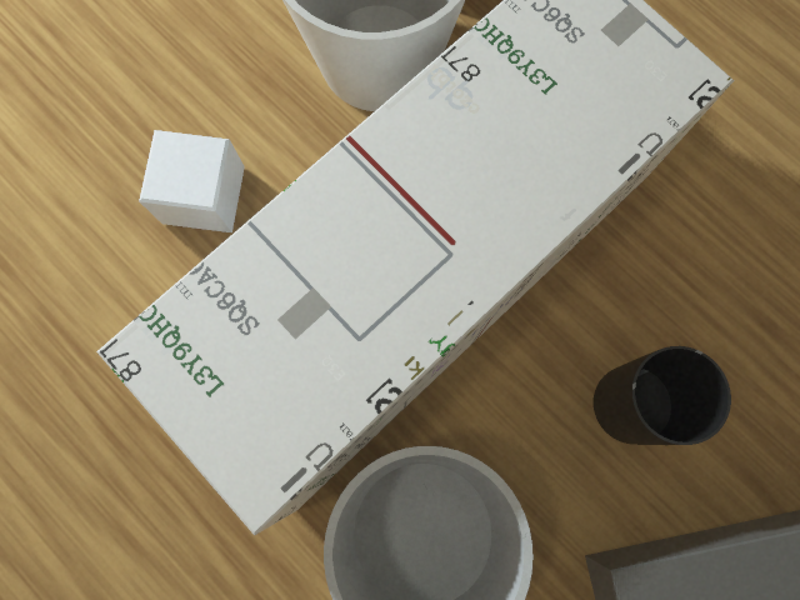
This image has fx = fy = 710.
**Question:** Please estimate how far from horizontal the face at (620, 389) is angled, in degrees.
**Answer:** 89

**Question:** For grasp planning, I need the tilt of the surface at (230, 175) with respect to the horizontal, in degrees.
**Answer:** 90

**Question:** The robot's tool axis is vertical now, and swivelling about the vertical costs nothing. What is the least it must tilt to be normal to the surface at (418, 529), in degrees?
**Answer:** 0

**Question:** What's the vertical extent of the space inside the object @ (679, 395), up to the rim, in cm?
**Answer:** 6

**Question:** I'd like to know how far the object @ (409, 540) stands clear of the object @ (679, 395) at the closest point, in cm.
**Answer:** 6

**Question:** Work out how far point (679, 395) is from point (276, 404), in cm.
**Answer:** 19

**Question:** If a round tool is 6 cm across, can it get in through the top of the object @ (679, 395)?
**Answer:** No

